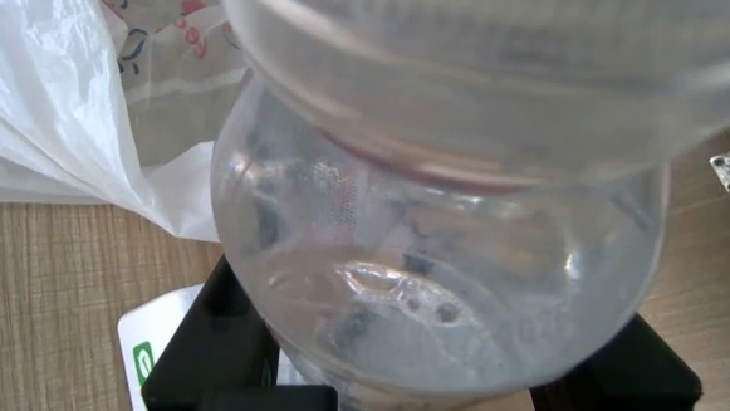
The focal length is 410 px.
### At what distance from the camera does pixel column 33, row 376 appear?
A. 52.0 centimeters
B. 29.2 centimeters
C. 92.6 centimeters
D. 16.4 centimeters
D.

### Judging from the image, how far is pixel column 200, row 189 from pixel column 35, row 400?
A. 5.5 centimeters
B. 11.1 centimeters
B.

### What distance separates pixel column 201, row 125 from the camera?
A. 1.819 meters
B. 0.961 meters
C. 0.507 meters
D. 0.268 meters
D.

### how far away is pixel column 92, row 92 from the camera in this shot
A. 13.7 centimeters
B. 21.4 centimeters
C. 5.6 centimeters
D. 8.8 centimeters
A.

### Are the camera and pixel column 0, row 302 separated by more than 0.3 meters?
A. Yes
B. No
B.

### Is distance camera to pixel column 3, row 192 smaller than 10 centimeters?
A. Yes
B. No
B.

